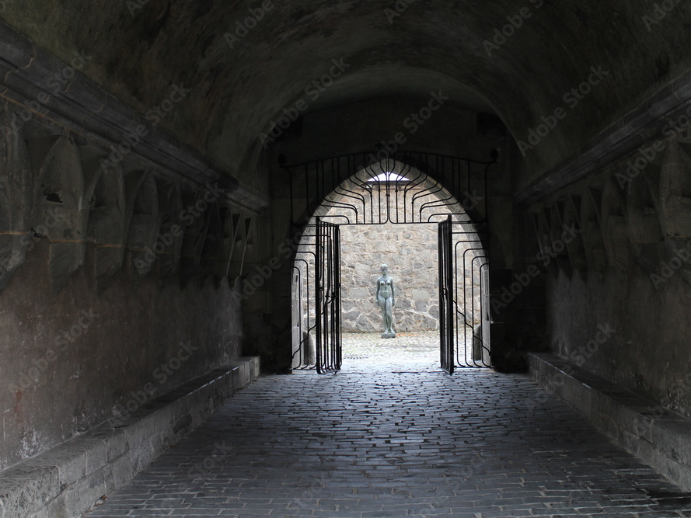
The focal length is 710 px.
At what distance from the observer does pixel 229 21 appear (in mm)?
5227

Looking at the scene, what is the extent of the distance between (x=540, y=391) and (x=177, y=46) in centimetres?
496

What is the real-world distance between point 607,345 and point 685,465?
2.35 m

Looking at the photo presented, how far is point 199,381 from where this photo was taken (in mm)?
6342

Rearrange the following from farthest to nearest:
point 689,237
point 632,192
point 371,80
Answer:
point 371,80
point 632,192
point 689,237

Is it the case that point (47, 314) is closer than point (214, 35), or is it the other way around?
point (47, 314)

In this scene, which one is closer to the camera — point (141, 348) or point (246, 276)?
point (141, 348)

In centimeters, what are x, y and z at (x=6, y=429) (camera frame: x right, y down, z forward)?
(-155, 78, 326)

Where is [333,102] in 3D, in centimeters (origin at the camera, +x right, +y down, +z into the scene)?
(-15, -201, 914)

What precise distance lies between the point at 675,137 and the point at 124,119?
3.20 meters

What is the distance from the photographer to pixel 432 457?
4.81 metres

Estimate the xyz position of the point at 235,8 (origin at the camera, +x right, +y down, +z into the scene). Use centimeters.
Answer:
(-79, -180, 510)

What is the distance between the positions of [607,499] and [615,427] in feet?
4.47

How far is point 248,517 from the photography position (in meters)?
3.56

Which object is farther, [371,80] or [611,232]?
[371,80]

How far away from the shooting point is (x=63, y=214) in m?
3.72

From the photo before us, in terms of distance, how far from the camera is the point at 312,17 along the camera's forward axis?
587 cm

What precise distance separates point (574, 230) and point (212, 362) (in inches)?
151

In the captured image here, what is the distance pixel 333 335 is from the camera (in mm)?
9767

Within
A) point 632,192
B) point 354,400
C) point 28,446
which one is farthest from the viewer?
point 354,400

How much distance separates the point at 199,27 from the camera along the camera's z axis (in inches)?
195

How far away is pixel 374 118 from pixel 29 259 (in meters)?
6.49

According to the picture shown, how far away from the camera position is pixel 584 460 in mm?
4559
